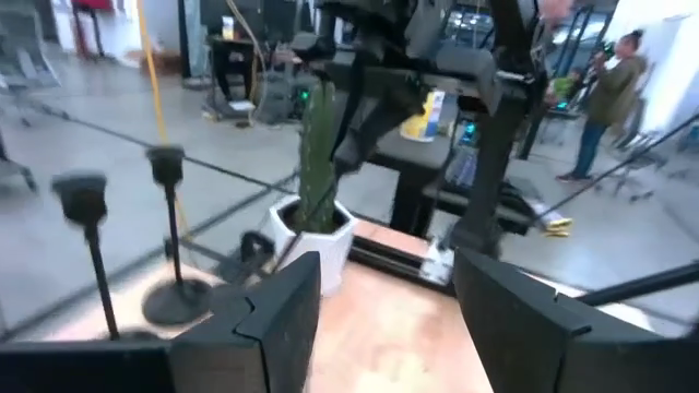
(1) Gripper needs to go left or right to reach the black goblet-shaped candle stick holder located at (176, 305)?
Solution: left
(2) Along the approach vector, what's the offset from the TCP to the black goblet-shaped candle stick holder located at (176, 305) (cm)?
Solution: roughly 19.6 cm
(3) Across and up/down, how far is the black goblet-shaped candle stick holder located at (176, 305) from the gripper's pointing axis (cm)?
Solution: left by 18.6 cm, down by 16.2 cm
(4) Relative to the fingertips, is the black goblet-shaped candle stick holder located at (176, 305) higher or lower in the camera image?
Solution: lower
